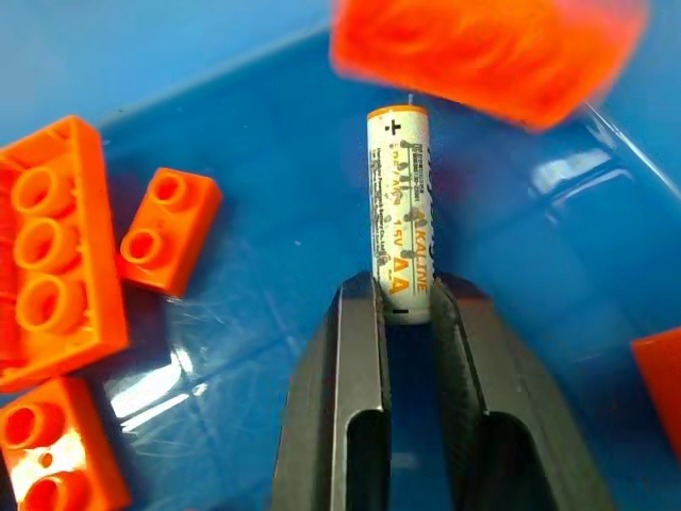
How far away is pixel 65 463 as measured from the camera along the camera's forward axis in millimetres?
91

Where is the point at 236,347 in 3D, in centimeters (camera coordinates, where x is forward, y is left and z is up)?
(10.7, 2.5, -2.4)

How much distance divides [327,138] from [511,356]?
8.3 centimetres

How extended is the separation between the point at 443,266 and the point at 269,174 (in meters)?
0.06

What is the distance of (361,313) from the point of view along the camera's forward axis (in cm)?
7.9

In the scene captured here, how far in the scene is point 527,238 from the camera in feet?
0.36

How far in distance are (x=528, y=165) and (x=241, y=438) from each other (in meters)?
0.10

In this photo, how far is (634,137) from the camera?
0.389 ft

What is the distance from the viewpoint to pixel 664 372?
0.09 metres

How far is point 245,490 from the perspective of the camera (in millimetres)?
96

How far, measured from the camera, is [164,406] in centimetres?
10.3

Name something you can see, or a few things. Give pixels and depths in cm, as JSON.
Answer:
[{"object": "battery", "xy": [399, 208], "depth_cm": 9.8}]

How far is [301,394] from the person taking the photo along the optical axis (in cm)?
6.6

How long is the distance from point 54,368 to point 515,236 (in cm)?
11.8

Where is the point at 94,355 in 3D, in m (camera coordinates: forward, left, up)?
(0.096, 0.056, -0.023)
